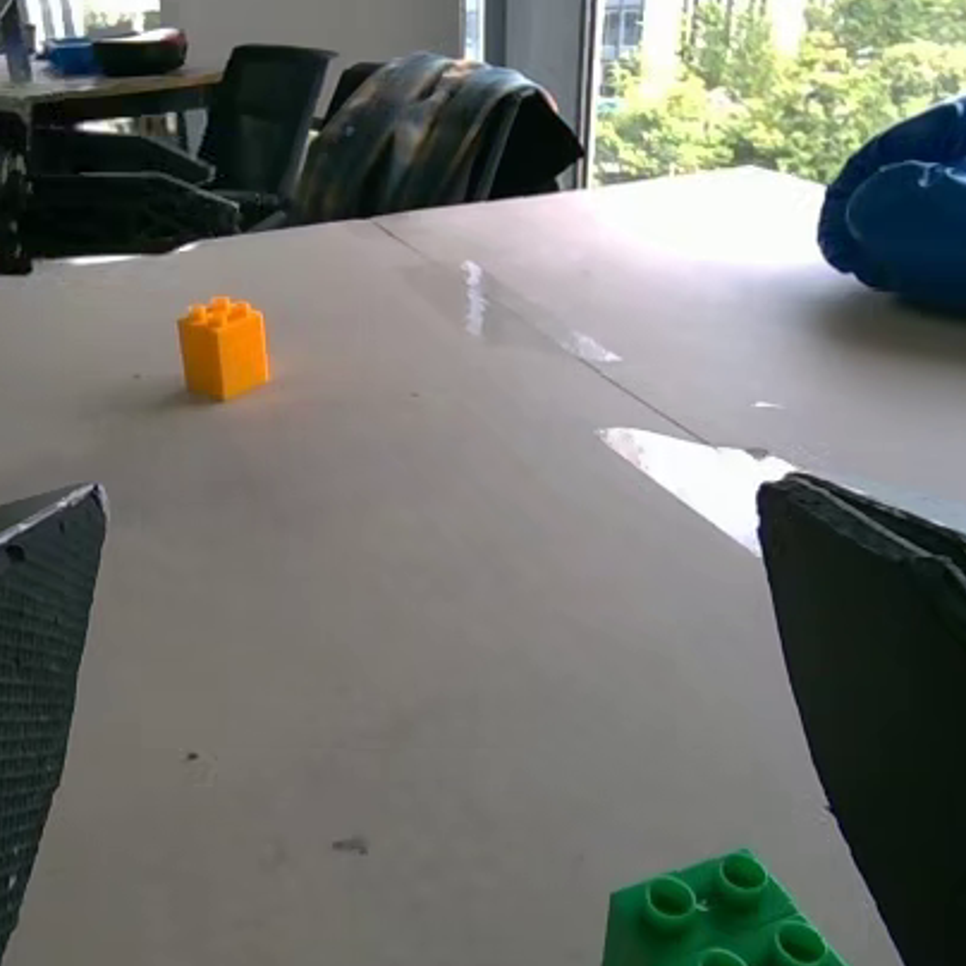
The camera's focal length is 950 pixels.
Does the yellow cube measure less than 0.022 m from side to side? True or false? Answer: False
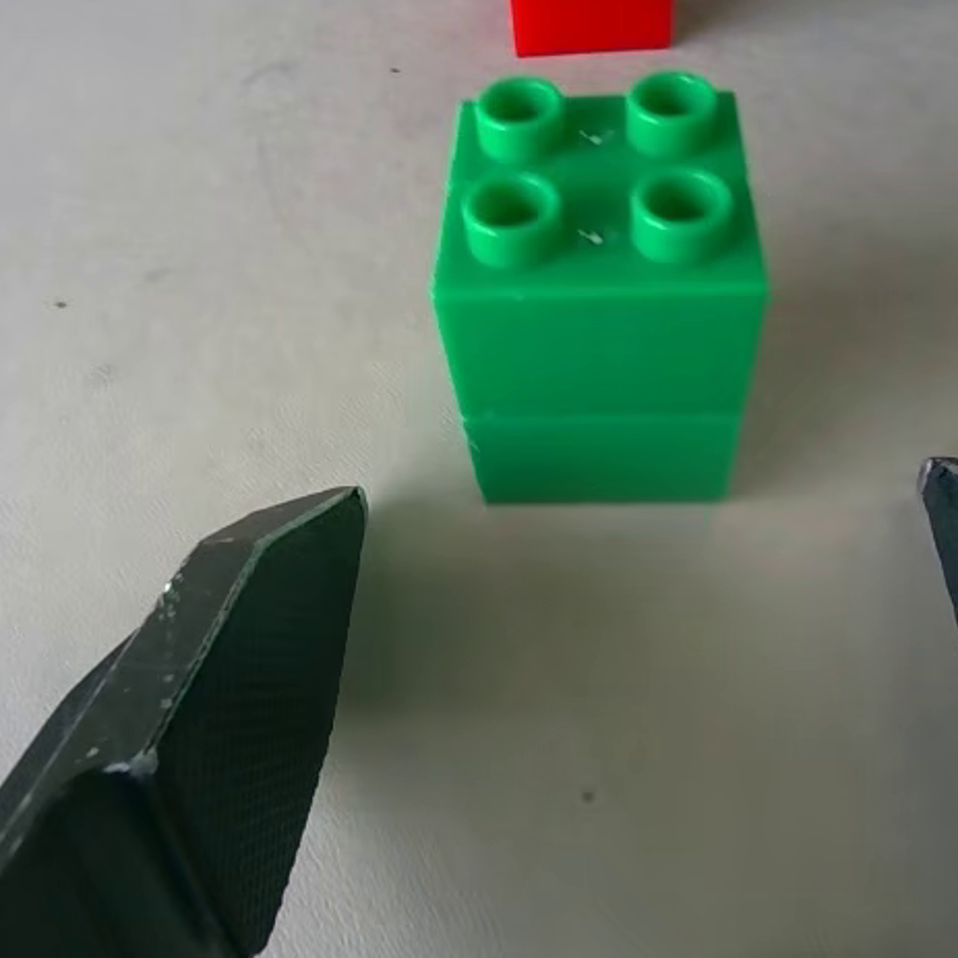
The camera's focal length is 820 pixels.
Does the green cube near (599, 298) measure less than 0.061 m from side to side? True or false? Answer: True
